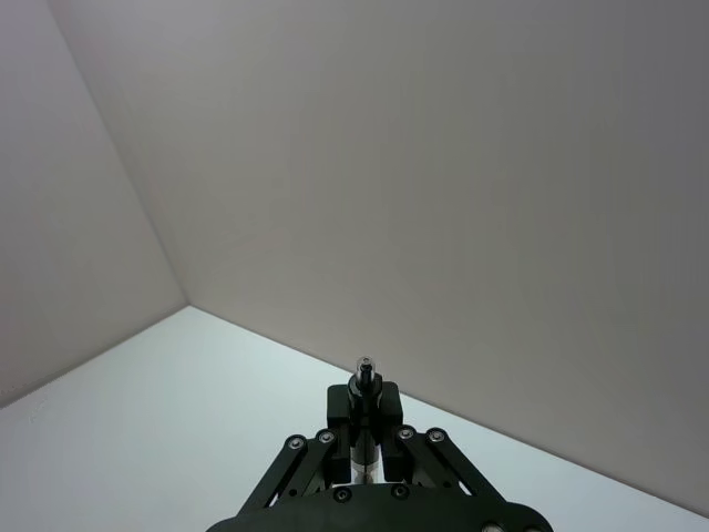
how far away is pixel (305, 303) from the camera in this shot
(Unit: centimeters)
59.9 cm.
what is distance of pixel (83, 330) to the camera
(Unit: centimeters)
76.8 cm.
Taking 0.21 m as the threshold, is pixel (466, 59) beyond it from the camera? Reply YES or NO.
YES.
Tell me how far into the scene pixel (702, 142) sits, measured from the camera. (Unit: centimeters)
21.5 cm.
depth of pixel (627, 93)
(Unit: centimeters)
22.6 cm.
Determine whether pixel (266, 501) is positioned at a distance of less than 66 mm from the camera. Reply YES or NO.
NO.
